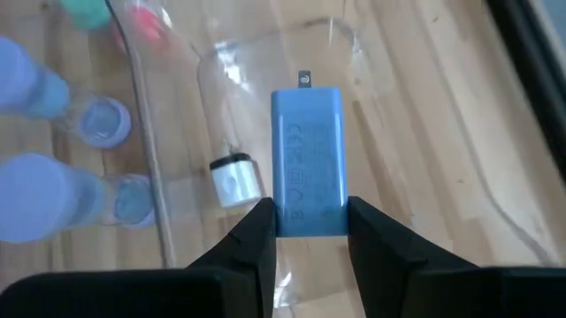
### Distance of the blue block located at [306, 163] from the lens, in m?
~0.099 m.

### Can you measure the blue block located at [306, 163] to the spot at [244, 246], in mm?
~41 mm.

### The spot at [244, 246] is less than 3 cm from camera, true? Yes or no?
No.

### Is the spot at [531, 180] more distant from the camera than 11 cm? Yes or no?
Yes.

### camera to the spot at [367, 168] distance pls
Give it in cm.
~23.8 cm.

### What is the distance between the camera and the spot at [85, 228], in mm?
~242 mm.

